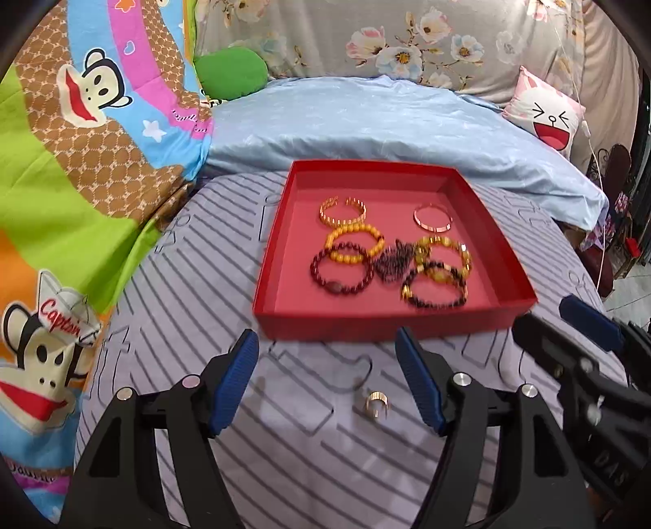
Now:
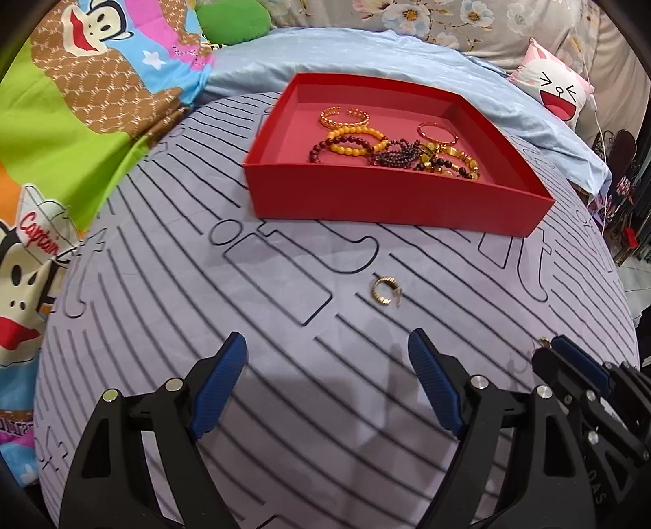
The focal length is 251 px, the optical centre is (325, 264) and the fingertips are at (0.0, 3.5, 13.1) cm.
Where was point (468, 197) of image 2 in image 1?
[451, 321]
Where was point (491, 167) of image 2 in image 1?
[483, 255]
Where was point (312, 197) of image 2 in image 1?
[314, 332]
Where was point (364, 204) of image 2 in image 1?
[359, 334]
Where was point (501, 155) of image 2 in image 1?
[492, 244]
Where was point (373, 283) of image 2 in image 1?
[366, 398]
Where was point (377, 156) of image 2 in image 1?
[373, 263]
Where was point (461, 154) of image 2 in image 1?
[454, 244]
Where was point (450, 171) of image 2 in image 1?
[442, 272]
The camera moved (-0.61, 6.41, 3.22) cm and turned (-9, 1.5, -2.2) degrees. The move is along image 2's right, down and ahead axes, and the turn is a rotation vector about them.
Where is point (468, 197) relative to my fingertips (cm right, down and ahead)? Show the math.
In image 1: (451, 321)
Lens distortion: too large to triangulate
Depth ≈ 14.7 cm
Right of the camera ≈ 9.8 cm
Down from the camera ≈ -4.6 cm
From the fingertips = (right, down, depth) - fingertips = (9.8, -4.6, 14.7) - (0.0, 3.5, 13.1) = (9.8, -8.1, 1.6) cm
Between the fingers? no
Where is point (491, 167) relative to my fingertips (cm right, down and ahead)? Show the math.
In image 1: (483, 255)
Lens distortion: too large to triangulate
Depth ≈ 22.2 cm
Right of the camera ≈ 18.8 cm
Down from the camera ≈ -11.0 cm
From the fingertips = (right, down, depth) - fingertips = (18.8, -11.0, 22.2) - (0.0, 3.5, 13.1) = (18.8, -14.5, 9.1) cm
Between the fingers? no
